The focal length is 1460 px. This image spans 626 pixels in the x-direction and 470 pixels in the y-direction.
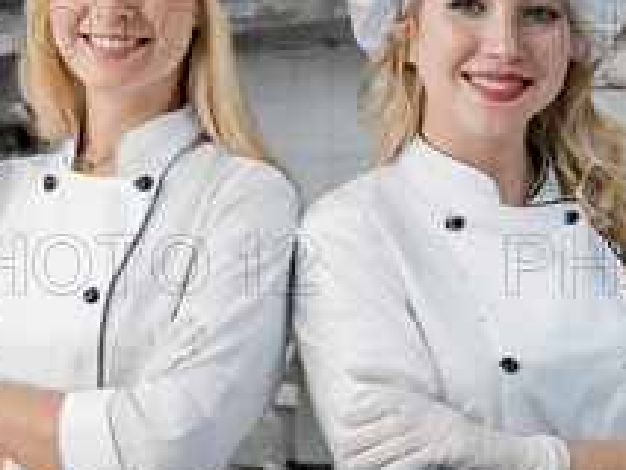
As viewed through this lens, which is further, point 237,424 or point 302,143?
point 302,143

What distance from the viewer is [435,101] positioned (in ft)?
5.43

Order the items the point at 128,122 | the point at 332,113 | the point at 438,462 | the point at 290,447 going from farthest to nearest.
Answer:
the point at 332,113, the point at 290,447, the point at 128,122, the point at 438,462

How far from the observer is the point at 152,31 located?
171 cm

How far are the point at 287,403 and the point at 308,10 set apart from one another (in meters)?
1.44

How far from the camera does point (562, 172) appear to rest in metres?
1.73

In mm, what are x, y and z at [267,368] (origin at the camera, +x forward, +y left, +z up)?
(1623, 51, -148)

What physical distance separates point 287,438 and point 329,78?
1.36m

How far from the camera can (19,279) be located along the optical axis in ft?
5.74

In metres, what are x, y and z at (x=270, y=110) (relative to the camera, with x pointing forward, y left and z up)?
(4.27, 0.13, 0.36)

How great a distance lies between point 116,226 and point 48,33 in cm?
26

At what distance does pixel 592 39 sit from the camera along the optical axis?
5.63 feet

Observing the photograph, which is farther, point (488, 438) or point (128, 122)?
point (128, 122)

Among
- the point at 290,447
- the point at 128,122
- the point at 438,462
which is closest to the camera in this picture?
the point at 438,462

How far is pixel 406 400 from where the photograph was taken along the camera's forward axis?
146 cm

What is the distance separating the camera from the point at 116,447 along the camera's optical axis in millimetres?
1511

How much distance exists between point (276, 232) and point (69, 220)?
10.5 inches

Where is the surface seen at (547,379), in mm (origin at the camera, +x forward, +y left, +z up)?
(1578, -249, -155)

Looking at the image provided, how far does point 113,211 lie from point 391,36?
1.26 feet

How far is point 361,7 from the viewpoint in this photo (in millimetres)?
1767

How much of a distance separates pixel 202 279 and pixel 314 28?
6.46 feet

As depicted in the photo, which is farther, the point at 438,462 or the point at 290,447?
the point at 290,447

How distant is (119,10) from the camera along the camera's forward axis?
1680 millimetres
